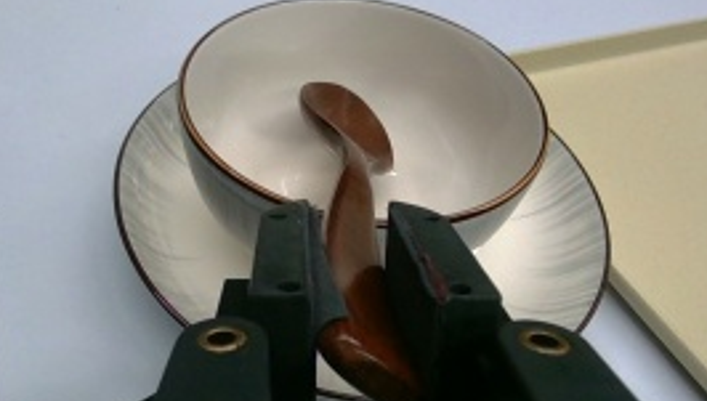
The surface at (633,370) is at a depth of 0.243 m.
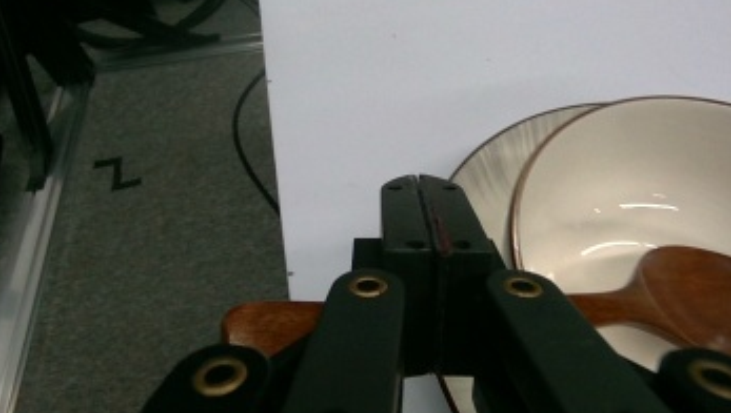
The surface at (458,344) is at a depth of 0.085 m.
